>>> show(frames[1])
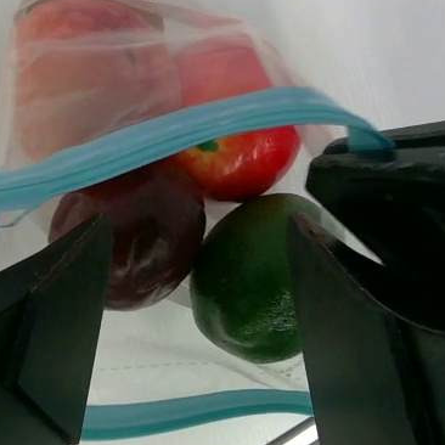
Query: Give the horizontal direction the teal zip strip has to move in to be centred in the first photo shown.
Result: Right.
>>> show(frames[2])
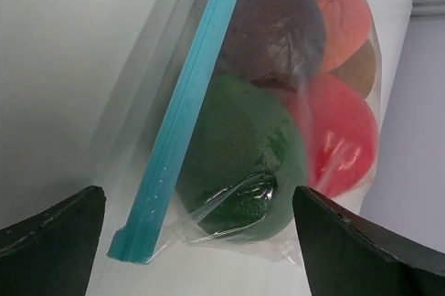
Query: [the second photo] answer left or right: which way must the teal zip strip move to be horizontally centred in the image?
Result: Right.
